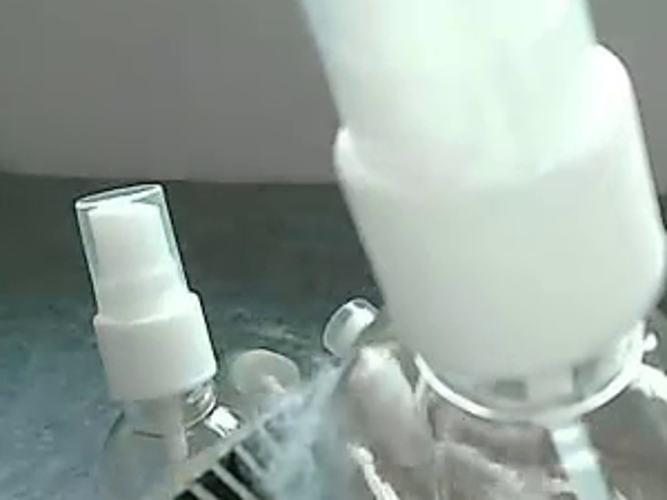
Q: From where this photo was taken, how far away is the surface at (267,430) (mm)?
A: About 119 mm.
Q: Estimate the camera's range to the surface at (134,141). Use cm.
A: Looks like 55.4 cm.
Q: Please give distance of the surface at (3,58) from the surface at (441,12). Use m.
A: approx 0.514 m
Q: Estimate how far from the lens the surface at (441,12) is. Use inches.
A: 3.3 in, roughly.
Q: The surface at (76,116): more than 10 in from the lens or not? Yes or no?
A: Yes.
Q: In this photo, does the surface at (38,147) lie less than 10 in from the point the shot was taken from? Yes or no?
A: No.
